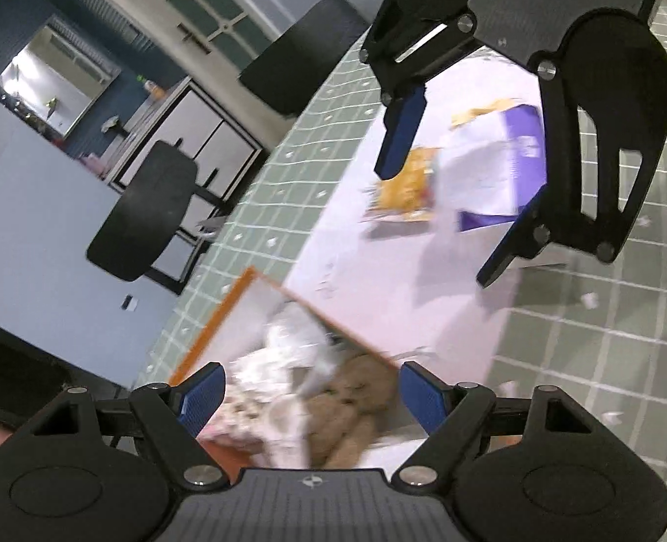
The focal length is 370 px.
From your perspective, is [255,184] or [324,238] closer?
[324,238]

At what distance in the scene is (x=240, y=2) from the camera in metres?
1.075

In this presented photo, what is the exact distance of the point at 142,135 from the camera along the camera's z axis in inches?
63.79

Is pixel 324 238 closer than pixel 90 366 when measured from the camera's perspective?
Yes

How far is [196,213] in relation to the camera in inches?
77.31

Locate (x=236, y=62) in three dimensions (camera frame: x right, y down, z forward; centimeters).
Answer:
(-48.6, -109.2, 165.0)

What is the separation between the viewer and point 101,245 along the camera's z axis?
31.66 inches

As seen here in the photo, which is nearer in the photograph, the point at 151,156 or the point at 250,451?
the point at 250,451

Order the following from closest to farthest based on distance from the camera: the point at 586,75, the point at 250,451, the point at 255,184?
1. the point at 586,75
2. the point at 250,451
3. the point at 255,184

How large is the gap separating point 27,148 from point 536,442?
6.160ft

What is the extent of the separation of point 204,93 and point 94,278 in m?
1.163

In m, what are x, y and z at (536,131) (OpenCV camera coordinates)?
(0.187, -0.128, 0.283)

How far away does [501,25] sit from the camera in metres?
0.096

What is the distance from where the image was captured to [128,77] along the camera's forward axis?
1.789 metres

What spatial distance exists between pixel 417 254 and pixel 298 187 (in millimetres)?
271

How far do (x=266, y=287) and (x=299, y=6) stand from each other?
3.845 feet

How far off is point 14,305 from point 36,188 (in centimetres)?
57.0

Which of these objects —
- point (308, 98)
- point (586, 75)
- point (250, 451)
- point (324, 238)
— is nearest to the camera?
point (586, 75)

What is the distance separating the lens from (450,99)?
0.493 meters

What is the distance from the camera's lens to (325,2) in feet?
2.573

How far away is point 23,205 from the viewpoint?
1.205m

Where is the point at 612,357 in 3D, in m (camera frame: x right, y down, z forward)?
(0.227, 0.067, 0.228)

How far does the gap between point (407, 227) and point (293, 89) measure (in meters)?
0.560
